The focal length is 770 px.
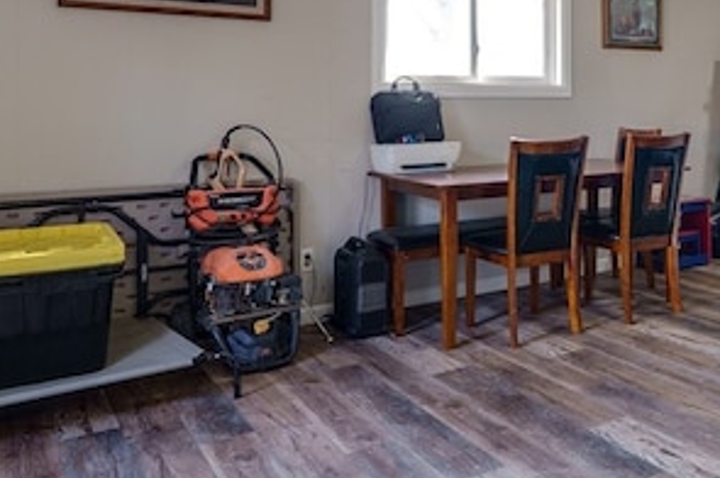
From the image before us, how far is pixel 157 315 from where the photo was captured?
381 centimetres

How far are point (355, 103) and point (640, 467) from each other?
8.18 ft

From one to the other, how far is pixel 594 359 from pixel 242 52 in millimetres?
2276

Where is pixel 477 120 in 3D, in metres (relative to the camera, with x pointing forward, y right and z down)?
(4.61, 0.72, -0.73)

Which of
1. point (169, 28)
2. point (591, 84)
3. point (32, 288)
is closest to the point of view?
point (32, 288)

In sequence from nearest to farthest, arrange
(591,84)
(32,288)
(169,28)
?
(32,288)
(169,28)
(591,84)

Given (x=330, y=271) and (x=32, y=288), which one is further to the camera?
(x=330, y=271)

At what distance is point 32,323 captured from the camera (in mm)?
3004

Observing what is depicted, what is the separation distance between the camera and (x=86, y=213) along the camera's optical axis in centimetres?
360

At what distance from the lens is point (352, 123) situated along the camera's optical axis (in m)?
4.24

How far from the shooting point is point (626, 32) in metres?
5.05

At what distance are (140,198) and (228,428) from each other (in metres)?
1.21

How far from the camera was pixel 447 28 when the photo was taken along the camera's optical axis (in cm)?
455

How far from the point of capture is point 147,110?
3806 millimetres

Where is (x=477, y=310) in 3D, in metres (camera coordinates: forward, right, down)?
(4.37, 0.67, 0.40)

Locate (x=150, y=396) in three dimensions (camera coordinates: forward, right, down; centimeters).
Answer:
(340, -80, 60)

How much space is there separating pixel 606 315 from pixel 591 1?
2188 mm

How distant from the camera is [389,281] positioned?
399cm

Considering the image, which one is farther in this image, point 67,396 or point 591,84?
point 591,84

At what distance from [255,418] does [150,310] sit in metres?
0.96

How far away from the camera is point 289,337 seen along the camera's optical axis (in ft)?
11.9

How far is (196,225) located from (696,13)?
4.01 metres
